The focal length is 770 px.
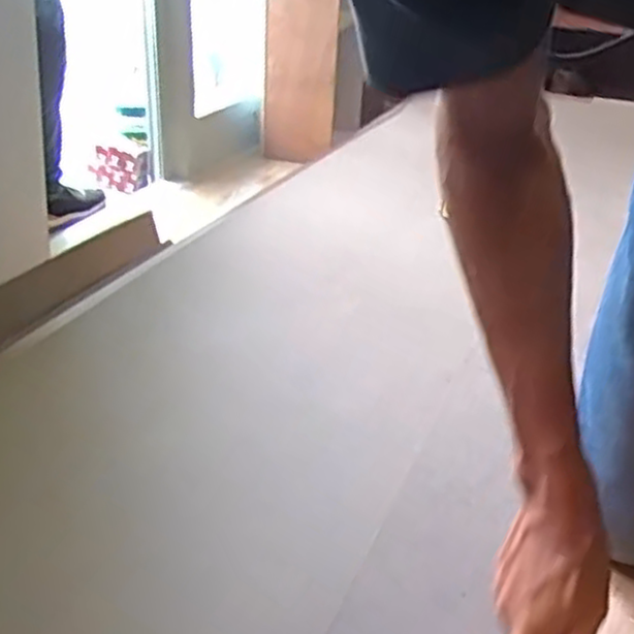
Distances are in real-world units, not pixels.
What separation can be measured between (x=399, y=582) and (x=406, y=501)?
106 mm

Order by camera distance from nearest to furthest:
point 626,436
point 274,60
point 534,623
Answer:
point 534,623 → point 626,436 → point 274,60

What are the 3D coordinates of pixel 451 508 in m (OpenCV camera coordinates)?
(0.119, 0.169, 0.673)

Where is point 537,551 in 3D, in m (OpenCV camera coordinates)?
(0.144, 0.153, 0.497)

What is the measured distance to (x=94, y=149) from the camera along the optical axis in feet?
6.25

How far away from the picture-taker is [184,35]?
186.6 cm

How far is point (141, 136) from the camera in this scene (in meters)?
1.97

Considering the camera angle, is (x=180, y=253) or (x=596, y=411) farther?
(x=180, y=253)

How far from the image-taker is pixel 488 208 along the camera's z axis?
0.48 m

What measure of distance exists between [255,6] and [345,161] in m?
0.92

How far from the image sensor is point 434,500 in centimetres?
68.9

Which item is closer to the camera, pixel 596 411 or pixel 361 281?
pixel 596 411

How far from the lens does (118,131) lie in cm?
196.9

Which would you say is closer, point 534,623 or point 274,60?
point 534,623

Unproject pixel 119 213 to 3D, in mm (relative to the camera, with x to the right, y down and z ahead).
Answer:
(-481, -250, 1899)

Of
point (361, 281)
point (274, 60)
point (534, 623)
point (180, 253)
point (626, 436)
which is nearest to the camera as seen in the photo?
point (534, 623)

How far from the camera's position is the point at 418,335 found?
1.48 metres

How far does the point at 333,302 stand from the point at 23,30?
2.094ft

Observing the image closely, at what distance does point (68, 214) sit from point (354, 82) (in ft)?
3.04

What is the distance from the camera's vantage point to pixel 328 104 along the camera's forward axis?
216.4 cm

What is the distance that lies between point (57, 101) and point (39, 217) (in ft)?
2.19

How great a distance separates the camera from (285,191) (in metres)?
1.35

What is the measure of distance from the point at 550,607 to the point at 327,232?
0.99 meters
